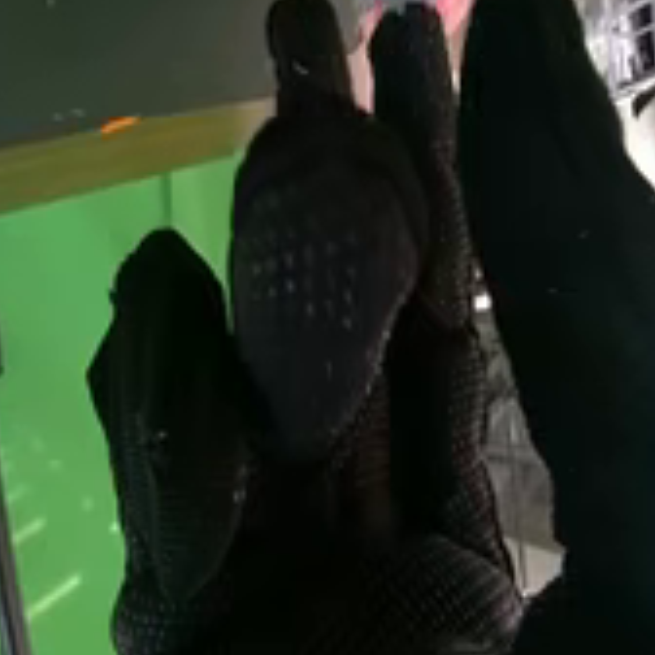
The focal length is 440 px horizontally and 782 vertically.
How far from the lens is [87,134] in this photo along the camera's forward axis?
0.261m

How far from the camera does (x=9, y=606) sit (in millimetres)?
333

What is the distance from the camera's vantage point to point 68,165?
11.53 inches

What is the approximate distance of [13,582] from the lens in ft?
1.104
